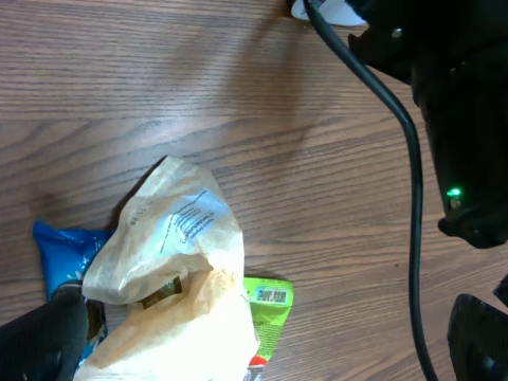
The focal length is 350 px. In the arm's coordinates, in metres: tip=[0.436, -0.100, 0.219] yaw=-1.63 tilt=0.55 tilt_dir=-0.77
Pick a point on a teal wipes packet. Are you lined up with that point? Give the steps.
Teal wipes packet: pixel (69, 247)
Spot straight below the gripper: (178, 229)
Gap right in the image ≈ -0.074 m
Gap up in the image ≈ -0.018 m
Image right, in the arm's axes = (cos(yaw), sin(yaw)) = (cos(-1.63), sin(-1.63)) = (-0.059, -0.998)
Image up, in the arm's axes = (-sin(yaw), cos(yaw)) = (0.998, -0.059)
Move = gap right * image right + gap up * image up = -0.074 * (-0.059, -0.998) + (-0.018) * (0.998, -0.059) = (-0.014, 0.075) m
New position = tip + move = (0.436, -0.100) + (-0.014, 0.075) = (0.422, -0.025) m
Distance to move = sqrt((-0.014)^2 + 0.075^2) = 0.076 m
Lined up (within 0.02 m)? 0.076 >= 0.02, so no
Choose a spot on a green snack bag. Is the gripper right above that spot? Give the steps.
Green snack bag: pixel (269, 291)
Spot straight below the gripper: (178, 229)
Gap right in the image ≈ 0.092 m
Gap up in the image ≈ -0.073 m
Image right, in the arm's axes = (cos(yaw), sin(yaw)) = (cos(-1.63), sin(-1.63)) = (-0.059, -0.998)
Image up, in the arm's axes = (-sin(yaw), cos(yaw)) = (0.998, -0.059)
Move = gap right * image right + gap up * image up = 0.092 * (-0.059, -0.998) + (-0.073) * (0.998, -0.059) = (-0.078, -0.088) m
New position = tip + move = (0.436, -0.100) + (-0.078, -0.088) = (0.358, -0.188) m
Distance to move = sqrt((-0.078)^2 + (-0.088)^2) = 0.118 m
Lined up (within 0.02 m)? 0.118 >= 0.02, so no
